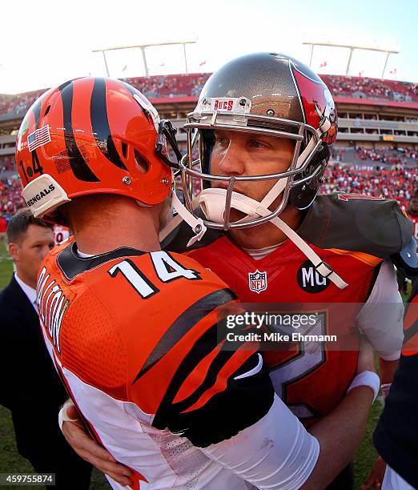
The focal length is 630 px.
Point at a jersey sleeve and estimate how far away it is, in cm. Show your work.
Location: (205, 377)
Endpoints: (202, 299), (206, 444)
Size in the image = √((206 − 202)² + (444 − 299)²) = 145 px
Real size ≈ 21.7 cm
Distance from the camera = focal length × real size ÷ size in the image = 630 × 21.7 ÷ 145 = 94.3 cm
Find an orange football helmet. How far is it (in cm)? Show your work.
Location: (93, 146)
Endpoints: (16, 154), (173, 136)
Size in the image = √((173 − 16)² + (154 − 136)²) = 158 px
Real size ≈ 28.7 cm
Distance from the camera = focal length × real size ÷ size in the image = 630 × 28.7 ÷ 158 = 114.4 cm
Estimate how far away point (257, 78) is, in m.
1.240
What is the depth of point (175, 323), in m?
0.951
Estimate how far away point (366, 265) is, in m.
1.230
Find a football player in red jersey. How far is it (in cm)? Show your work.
Location: (279, 201)
Endpoints: (231, 63), (339, 486)
Size in the image = √((339 − 231)² + (486 − 63)²) = 437 px
Real size ≈ 85.8 cm
Distance from the camera = focal length × real size ÷ size in the image = 630 × 85.8 ÷ 437 = 123.7 cm
